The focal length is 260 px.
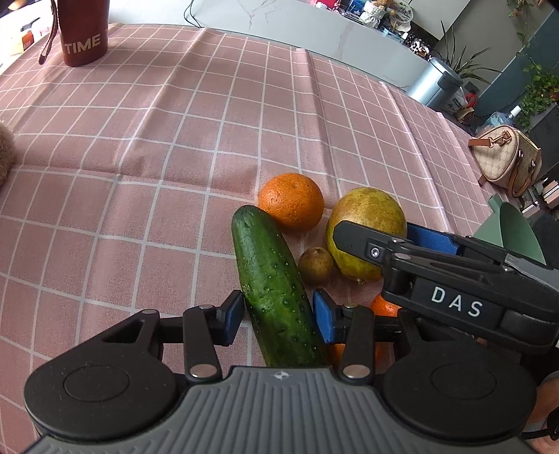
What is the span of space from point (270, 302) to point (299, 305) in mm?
15

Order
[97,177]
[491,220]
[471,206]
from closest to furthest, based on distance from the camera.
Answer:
[97,177] → [491,220] → [471,206]

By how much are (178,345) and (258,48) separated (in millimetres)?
403

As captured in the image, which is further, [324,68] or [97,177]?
[324,68]

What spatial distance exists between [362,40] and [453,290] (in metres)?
1.69

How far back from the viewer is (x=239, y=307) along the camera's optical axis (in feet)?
0.41

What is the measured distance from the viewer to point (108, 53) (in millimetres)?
235

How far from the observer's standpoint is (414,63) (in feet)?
4.25

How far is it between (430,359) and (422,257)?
0.166ft

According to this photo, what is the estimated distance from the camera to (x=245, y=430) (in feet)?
0.13

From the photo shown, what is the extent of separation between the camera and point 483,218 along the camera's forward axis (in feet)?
1.09

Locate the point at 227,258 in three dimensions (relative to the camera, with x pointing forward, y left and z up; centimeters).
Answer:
(17.4, 3.6, -1.8)

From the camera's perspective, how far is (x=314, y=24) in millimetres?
1126

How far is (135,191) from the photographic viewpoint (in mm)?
172

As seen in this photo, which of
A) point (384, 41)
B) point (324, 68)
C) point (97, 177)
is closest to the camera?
point (97, 177)

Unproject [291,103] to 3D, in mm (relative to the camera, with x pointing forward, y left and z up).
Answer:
(279, -12, 151)

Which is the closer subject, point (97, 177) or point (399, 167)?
point (97, 177)

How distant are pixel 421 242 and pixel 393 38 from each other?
1.74 metres

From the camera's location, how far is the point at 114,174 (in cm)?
17.2

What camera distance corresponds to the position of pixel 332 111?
30.1 centimetres

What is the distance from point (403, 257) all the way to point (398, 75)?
1855 mm

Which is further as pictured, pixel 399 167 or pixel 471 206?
pixel 471 206

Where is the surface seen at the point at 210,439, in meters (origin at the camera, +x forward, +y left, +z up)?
(0.037, 0.014, -0.040)
